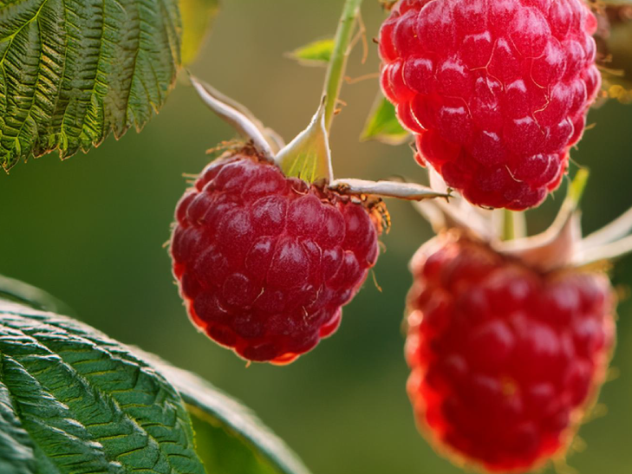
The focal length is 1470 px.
So how far away from us is the green stem at (x=350, y=1) in this picture (metres)? about 0.115 metres
So how far away from us is the dark red raspberry at (x=503, y=353) in this picture (metres)? about 0.147 metres
Is it the surface at (x=414, y=14) or the surface at (x=420, y=333) that's closer to the camera? the surface at (x=414, y=14)
Find the distance between the surface at (x=504, y=116) and the camera. Use metres. about 0.108 metres
At what distance from the camera does the surface at (x=519, y=113) appear (metres)? about 0.108 metres
I want to know how far the dark red raspberry at (x=503, y=353) is from the green stem at (x=350, y=1). Use metres. about 0.048 metres
What's the length of the vector from the surface at (x=519, y=113) to the surface at (x=504, y=116) (metres)? about 0.001 metres
